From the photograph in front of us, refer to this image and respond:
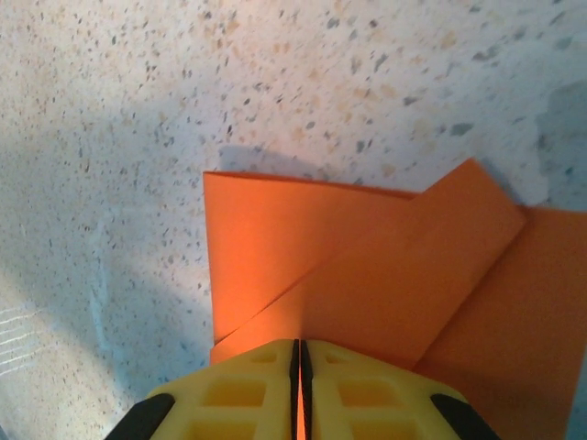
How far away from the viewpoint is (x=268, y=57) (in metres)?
0.093

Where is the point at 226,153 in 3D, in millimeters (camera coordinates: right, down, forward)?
(-21, -21, 109)

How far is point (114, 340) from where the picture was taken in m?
0.187

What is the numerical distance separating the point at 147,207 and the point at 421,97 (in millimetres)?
113

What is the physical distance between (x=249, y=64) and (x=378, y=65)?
3.9 cm

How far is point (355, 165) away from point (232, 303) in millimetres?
56

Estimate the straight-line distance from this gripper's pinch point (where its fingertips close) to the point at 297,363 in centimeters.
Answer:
1.6

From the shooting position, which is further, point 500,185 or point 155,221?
point 155,221

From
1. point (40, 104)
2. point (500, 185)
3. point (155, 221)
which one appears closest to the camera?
point (500, 185)

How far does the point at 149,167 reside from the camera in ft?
0.452

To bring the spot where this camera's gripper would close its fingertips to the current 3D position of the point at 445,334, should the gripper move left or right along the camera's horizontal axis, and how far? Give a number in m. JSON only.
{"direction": "right", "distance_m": 0.029}

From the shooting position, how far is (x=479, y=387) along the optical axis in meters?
0.070

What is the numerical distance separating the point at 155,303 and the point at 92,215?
6.4 cm

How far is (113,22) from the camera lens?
13.9cm

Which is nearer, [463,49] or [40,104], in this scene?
[463,49]

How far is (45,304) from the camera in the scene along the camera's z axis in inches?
10.18

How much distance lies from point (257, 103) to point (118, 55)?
0.080m

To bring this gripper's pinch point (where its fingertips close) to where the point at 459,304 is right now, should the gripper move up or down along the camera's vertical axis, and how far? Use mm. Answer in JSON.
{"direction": "up", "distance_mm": 19}

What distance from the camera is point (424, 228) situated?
69 millimetres

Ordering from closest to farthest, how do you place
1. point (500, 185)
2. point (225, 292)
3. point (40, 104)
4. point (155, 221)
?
1. point (500, 185)
2. point (225, 292)
3. point (155, 221)
4. point (40, 104)

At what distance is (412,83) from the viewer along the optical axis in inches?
2.80

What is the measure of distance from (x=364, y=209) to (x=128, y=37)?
0.117 meters

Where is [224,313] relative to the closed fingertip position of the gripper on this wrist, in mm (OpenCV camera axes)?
(-23, -6, 19)

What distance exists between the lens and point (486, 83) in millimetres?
63

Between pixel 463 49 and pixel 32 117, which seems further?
pixel 32 117

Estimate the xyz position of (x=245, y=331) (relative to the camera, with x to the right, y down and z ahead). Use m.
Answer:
(-0.015, 0.032, 0.105)

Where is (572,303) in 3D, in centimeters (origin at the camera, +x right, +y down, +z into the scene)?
(4.6, 1.3, 5.9)
